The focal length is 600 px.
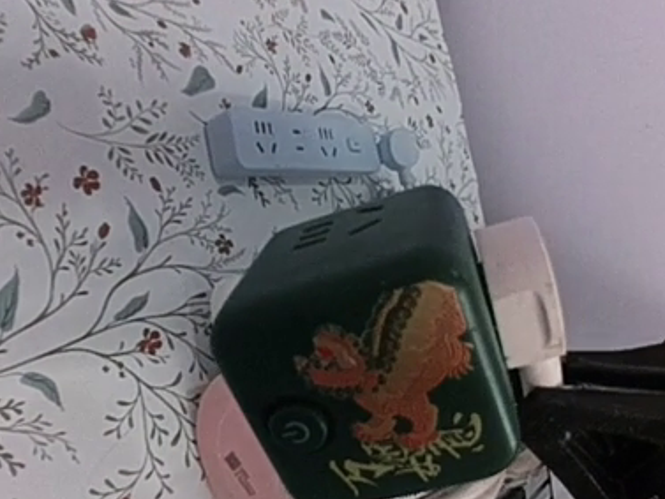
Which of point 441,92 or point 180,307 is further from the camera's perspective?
point 441,92

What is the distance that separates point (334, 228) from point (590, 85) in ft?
2.304

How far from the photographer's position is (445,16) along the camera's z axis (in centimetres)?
85.7

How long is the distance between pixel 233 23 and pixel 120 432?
30.6cm

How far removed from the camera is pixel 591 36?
0.720 meters

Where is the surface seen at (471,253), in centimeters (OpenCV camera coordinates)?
(2.9, 0.1, 12.5)

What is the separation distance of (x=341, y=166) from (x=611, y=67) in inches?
18.14

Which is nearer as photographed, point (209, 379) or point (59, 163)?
point (59, 163)

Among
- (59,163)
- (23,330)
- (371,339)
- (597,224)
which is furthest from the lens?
(597,224)

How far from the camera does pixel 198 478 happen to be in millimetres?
328

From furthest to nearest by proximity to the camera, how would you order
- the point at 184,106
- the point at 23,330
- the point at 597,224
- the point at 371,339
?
the point at 597,224 → the point at 184,106 → the point at 23,330 → the point at 371,339

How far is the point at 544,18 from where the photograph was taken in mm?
762

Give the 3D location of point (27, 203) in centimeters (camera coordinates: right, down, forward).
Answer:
(-15.7, -2.5, 28.4)

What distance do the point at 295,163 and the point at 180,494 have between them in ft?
0.767

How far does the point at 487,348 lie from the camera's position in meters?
0.111

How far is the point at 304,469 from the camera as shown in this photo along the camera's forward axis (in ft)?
0.413

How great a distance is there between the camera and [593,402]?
5.75 inches

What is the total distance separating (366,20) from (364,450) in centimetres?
56.5

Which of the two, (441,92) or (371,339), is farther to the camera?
(441,92)

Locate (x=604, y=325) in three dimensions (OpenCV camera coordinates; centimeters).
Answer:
(34.4, 9.4, 70.5)

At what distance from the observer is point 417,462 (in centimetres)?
12.1

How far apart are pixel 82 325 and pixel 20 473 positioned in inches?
3.26

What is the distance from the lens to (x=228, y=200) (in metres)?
0.401
